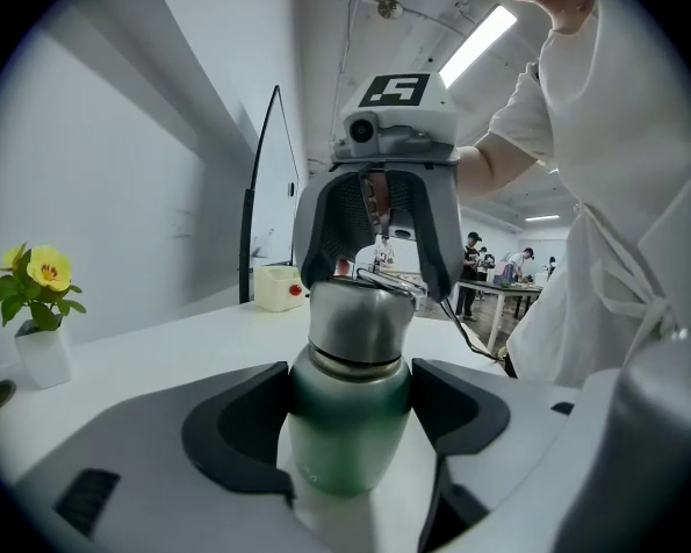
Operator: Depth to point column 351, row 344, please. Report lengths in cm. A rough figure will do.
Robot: 8
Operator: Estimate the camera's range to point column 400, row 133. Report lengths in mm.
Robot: 104
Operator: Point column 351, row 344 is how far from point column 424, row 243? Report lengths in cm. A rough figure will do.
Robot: 6
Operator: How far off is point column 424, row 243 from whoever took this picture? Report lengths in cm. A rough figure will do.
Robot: 9
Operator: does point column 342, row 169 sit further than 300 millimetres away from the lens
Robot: no
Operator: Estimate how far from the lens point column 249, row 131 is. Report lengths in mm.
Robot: 716
